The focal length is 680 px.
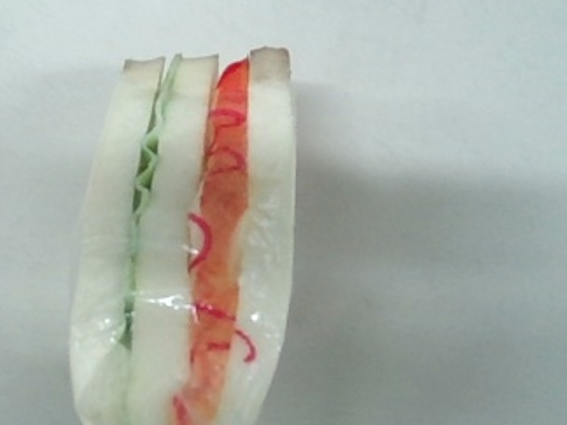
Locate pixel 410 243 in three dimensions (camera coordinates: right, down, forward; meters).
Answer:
(0.046, 0.012, 0.253)

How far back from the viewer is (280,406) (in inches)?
10.41

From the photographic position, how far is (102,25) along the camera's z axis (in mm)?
228

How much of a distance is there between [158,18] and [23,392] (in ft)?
0.498

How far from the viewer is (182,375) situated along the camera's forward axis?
134mm

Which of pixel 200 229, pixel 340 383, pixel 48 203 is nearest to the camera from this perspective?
pixel 200 229

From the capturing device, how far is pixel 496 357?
267 mm

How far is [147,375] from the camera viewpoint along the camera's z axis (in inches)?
5.31

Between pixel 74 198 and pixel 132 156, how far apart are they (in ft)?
0.265

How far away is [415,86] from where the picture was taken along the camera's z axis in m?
0.241

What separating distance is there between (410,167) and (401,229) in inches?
0.91

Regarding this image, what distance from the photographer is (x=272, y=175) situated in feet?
0.539

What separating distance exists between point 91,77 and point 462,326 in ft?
0.538

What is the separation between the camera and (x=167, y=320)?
141 mm

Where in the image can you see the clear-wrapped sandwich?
(188, 285)

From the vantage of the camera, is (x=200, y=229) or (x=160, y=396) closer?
(x=160, y=396)

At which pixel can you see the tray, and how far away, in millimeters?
(532, 214), 255 millimeters

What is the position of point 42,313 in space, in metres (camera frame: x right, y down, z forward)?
(-0.092, 0.039, 0.250)

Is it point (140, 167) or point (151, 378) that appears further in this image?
point (140, 167)
